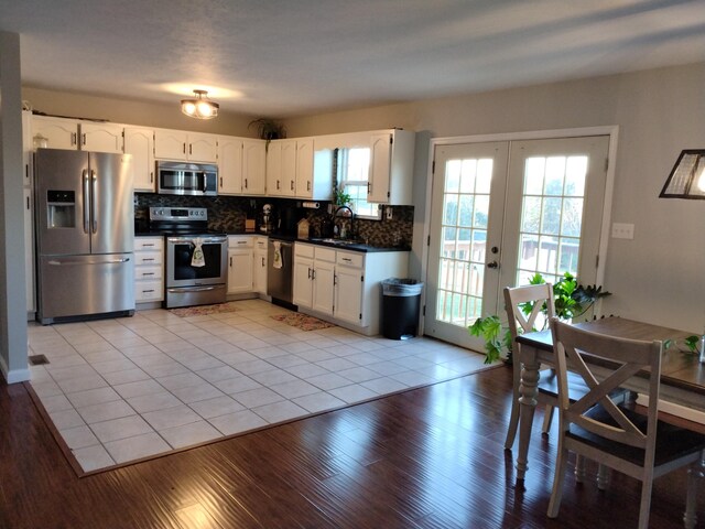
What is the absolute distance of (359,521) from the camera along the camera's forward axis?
2404 mm

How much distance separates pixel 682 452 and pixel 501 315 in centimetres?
258

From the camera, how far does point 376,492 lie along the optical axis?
8.73ft

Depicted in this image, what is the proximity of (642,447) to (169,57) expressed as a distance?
3925 millimetres

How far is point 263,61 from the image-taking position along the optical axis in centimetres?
408

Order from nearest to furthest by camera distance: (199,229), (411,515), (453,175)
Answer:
1. (411,515)
2. (453,175)
3. (199,229)

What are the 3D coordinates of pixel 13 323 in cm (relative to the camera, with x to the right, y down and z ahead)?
(-236, 41, 378)

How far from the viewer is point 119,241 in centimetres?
569

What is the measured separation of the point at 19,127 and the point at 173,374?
2037 millimetres

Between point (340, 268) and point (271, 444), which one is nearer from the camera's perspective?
point (271, 444)

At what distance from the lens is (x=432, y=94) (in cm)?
507

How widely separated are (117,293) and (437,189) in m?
3.53

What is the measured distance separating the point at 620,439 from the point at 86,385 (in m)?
3.41

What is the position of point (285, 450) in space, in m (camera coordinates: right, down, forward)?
(-0.37, 1.04, 3.04)

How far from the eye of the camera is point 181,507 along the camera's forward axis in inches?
96.5

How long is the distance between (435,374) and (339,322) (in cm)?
169

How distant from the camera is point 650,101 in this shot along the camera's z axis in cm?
378

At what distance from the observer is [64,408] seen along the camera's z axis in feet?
11.3

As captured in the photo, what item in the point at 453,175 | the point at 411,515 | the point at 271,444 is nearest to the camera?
the point at 411,515

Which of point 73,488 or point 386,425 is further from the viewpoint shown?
point 386,425

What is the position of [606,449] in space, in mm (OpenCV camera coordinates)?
(1082, 786, 2307)

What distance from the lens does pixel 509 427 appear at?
320cm

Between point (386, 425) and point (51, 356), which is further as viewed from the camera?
point (51, 356)
